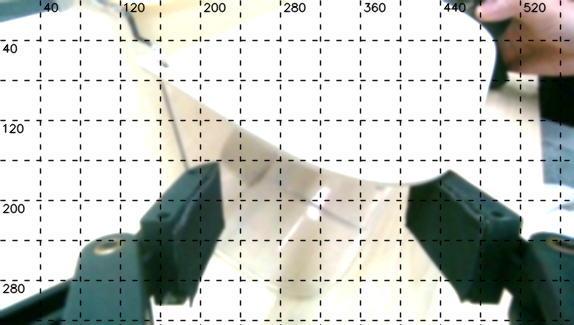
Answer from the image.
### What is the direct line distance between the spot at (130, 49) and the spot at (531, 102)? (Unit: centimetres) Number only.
40

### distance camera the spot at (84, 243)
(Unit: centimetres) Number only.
17

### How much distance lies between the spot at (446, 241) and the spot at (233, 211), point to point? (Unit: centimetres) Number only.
14

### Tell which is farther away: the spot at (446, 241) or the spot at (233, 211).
spot at (233, 211)

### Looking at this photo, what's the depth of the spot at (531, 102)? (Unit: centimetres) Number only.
33

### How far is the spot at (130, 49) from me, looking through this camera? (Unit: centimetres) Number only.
9

